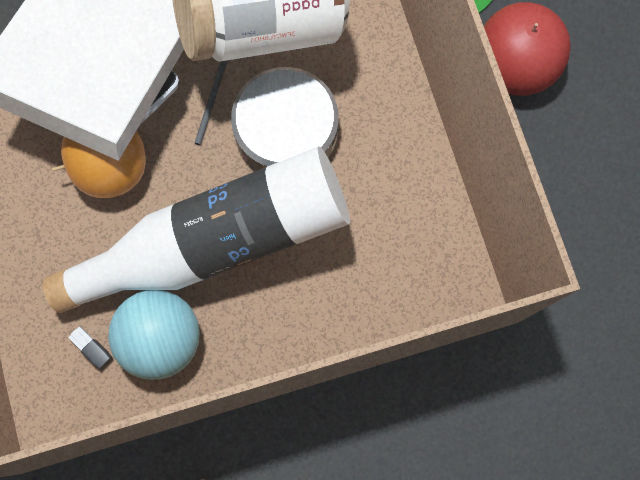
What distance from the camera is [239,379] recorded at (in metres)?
0.677

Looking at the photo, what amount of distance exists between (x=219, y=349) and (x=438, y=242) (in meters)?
0.193

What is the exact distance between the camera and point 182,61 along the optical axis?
73.3 cm

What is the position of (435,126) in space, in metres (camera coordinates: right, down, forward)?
(0.095, -0.094, 0.721)

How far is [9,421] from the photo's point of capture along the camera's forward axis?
66.0cm

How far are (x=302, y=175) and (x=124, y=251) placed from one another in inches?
5.65

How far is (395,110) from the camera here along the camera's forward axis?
0.724m

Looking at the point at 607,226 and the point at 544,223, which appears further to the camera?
the point at 607,226

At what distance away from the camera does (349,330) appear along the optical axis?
0.685 m

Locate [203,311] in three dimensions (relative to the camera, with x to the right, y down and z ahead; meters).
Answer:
(-0.092, 0.056, 0.688)

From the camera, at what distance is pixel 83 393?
0.674 metres

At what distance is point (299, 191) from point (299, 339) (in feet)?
0.457

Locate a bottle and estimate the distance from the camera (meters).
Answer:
(212, 232), 0.612 meters

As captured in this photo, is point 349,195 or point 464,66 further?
point 349,195

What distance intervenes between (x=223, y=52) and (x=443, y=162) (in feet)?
0.686

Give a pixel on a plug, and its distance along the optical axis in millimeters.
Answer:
(91, 348), 670 millimeters

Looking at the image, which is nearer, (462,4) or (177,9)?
(462,4)

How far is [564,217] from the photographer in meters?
0.708

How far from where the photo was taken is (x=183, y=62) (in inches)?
28.85
